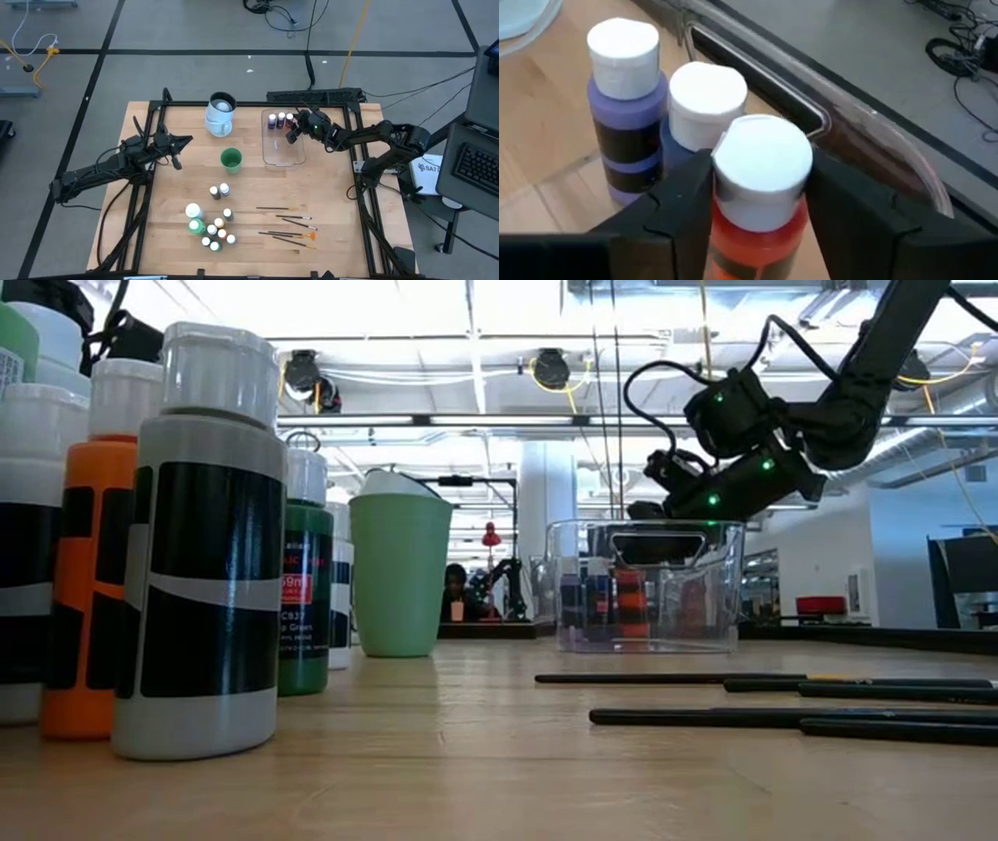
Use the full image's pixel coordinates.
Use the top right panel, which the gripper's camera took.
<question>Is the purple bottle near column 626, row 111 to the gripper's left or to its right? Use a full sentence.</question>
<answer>For alignment with the purple bottle near column 626, row 111, the direction of travel is left.</answer>
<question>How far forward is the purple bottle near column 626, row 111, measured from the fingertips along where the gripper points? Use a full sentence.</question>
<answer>The along-axis distance from the fingertips to the purple bottle near column 626, row 111 works out to 2.8cm.</answer>
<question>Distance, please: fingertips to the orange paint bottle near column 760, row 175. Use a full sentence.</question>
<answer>The orange paint bottle near column 760, row 175 is located 1.9cm from the end effector's fingertips.</answer>
